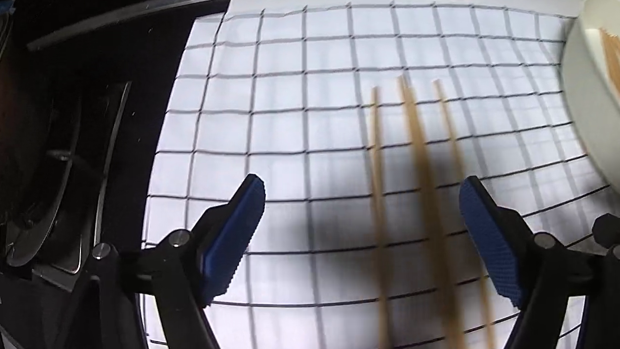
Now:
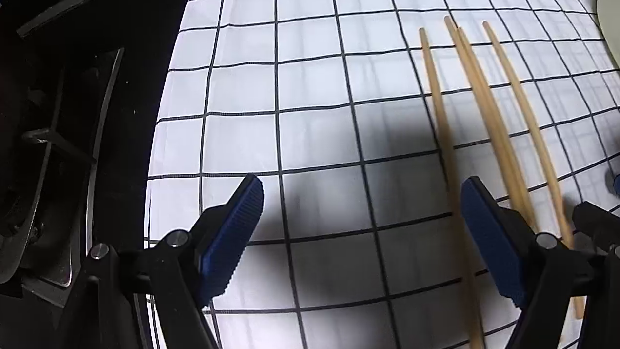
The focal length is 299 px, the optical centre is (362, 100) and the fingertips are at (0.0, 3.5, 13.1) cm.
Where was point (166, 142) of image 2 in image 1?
[162, 170]
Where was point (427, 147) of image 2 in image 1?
[363, 192]
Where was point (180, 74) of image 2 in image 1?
[176, 115]
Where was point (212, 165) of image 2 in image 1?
[197, 191]
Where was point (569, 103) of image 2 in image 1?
[507, 158]
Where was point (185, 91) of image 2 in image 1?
[179, 130]
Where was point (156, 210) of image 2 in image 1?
[152, 223]
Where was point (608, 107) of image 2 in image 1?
[551, 161]
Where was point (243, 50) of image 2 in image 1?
[226, 99]
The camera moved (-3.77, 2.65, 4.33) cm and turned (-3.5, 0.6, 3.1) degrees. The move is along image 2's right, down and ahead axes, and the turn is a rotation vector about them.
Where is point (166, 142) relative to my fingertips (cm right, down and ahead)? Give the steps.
Match in image 1: (162, 170)
Lens distortion: too large to triangulate
Estimated depth ≈ 15.6 cm
Right of the camera ≈ -12.2 cm
Down from the camera ≈ 2.6 cm
From the fingertips = (right, down, depth) − fingertips = (-12.2, 2.6, 15.6) − (0.0, 3.5, 13.1) = (-12.2, -0.9, 2.5) cm
Is that point where the fingertips would close? no
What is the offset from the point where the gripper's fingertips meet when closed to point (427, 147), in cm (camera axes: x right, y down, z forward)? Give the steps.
Match in image 1: (363, 192)
Lens distortion: small
Without the rotation = (363, 192) rotated by (3.5, -0.6, -3.1) degrees = (364, 172)
Disparity in x = 364 − 427 = -63 px
Pixels from centre = 364 − 362 = 2 px
Depth = (focal length × move right − pixels from centre × move ahead) / disparity = (299 × (-3.77) − 2 × 4.33) / (-63) = (-1127.23 − 8.66) / (-63) = -1135.89 / (-63) = 18.0 cm
Right of the camera ≈ 4.1 cm
Down from the camera ≈ 2.9 cm
From the fingertips = (right, down, depth) − fingertips = (4.1, 2.9, 18.0) − (0.0, 3.5, 13.1) = (4.1, -0.6, 4.9) cm
Is that point where the fingertips would close? no
